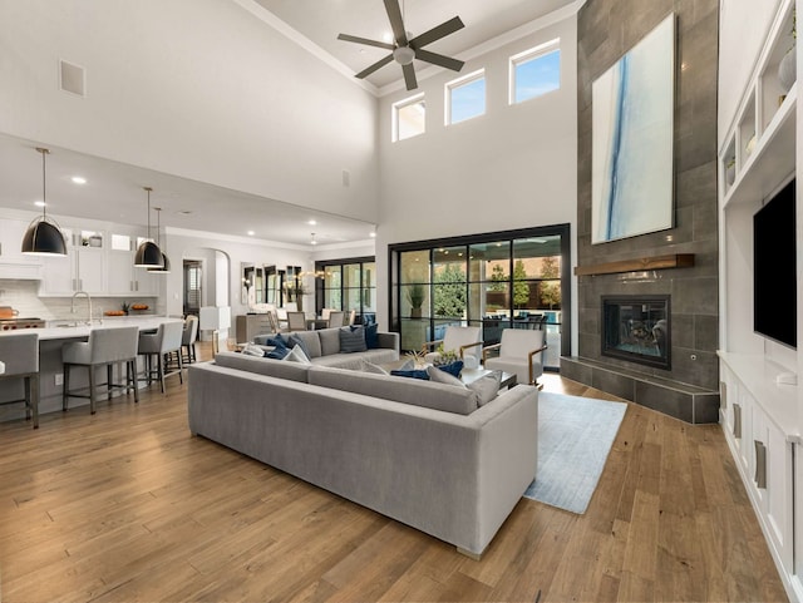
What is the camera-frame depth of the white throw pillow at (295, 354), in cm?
341.5
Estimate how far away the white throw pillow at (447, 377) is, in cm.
235.9
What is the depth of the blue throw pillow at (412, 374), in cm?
246.3
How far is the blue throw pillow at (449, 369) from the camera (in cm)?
269.0
